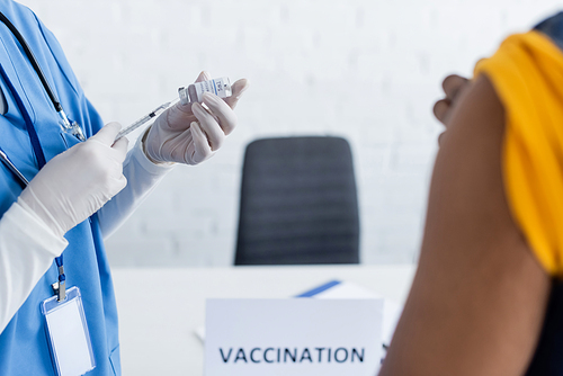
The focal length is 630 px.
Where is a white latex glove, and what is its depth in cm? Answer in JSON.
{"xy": [79, 180], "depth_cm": 67.7}
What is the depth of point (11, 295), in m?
0.62
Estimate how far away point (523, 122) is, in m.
0.42
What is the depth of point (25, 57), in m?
0.72
